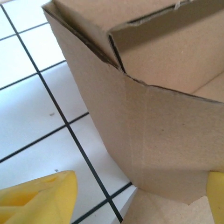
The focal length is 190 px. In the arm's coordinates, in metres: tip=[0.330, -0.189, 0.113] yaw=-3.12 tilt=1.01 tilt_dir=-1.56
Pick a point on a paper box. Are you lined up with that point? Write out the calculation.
Paper box: pixel (177, 135)
Spot straight below the gripper: (138, 201)
Offset right in the image ≈ 0.013 m
Offset up in the image ≈ 0.012 m
Image right, in the arm's axes = (cos(yaw), sin(yaw)) = (cos(-3.12), sin(-3.12)) = (-1.000, -0.022)
Image up, in the arm's axes = (-sin(yaw), cos(yaw)) = (0.022, -1.000)
Move = offset right × image right + offset up × image up = 0.013 × (-1.000, -0.022) + 0.012 × (0.022, -1.000) = (-0.013, -0.012) m
Target = tip + move = (0.330, -0.189) + (-0.013, -0.012) = (0.317, -0.201) m
Distance to move = √((-0.013)² + (-0.012)²) = 0.018 m
Lined up (within 0.02 m)? 0.018 < 0.02, so yes
